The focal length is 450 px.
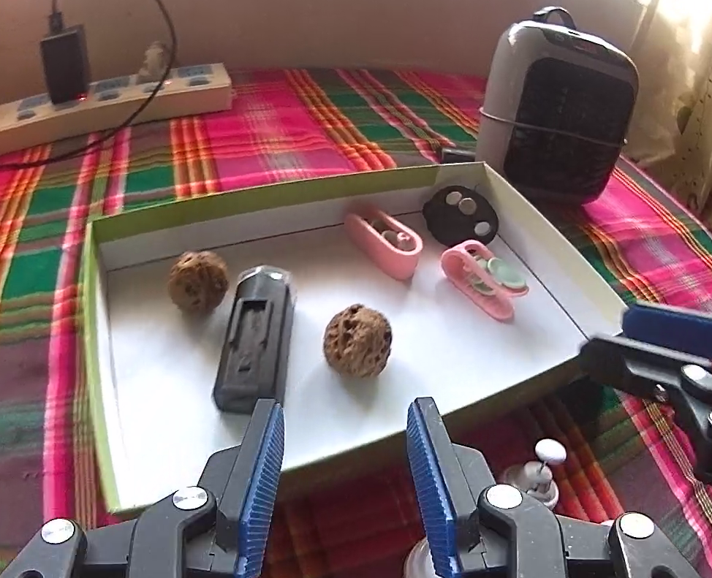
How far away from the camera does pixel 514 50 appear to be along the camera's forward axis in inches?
10.04

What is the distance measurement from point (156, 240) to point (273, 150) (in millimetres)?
144

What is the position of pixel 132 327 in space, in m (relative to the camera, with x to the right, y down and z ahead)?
(-0.105, 0.018, 0.194)

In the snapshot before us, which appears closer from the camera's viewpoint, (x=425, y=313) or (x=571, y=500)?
(x=571, y=500)

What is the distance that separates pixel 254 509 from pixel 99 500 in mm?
104

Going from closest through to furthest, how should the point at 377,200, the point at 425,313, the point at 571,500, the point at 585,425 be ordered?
the point at 571,500, the point at 585,425, the point at 425,313, the point at 377,200

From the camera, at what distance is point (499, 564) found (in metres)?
0.06

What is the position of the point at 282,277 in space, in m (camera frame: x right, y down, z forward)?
(-0.033, -0.005, 0.201)

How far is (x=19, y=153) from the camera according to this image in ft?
0.99

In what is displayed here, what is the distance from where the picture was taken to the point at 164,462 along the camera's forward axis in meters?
0.15

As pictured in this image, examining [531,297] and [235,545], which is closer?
[235,545]

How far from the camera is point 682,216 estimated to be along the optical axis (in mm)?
378

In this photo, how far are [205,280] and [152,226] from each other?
0.168ft

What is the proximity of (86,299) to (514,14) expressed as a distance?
0.62 meters

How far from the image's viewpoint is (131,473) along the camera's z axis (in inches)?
5.73

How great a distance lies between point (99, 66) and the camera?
38.9 centimetres

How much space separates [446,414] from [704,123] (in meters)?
0.81

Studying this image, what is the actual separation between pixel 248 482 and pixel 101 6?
0.49 meters

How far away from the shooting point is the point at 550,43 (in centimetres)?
24.3

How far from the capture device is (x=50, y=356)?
17.7 centimetres

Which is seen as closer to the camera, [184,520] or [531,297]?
[184,520]

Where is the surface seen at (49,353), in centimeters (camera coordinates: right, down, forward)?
(-14.6, 3.0, 17.8)

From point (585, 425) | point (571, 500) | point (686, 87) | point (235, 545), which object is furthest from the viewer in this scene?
point (686, 87)
